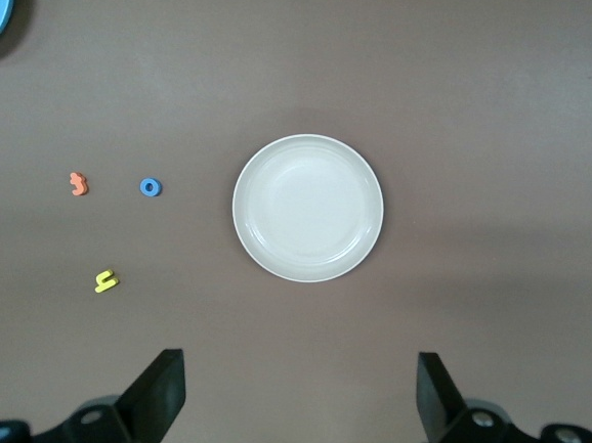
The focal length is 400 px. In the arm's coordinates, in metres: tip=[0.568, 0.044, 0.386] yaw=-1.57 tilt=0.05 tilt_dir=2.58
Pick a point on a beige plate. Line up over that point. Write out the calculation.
Beige plate: pixel (307, 208)
Spot straight below the gripper: (327, 214)
Gap right in the picture ≈ -0.028 m
Gap up in the picture ≈ 0.009 m
Picture right, in the arm's axes = (cos(yaw), sin(yaw)) = (cos(-1.57), sin(-1.57)) = (0.001, -1.000)
Picture up, in the arm's axes = (-sin(yaw), cos(yaw)) = (1.000, 0.001)
Move = gap right · picture right + gap up · picture up = -0.028 · (0.001, -1.000) + 0.009 · (1.000, 0.001) = (0.009, 0.028) m
Goal = tip + move = (0.568, 0.044) + (0.009, 0.028) = (0.577, 0.072) m
Distance to move = √(0.009² + 0.028²) = 0.029 m
Lined up before the move (within 0.02 m)? 0.029 ≥ 0.02, so no
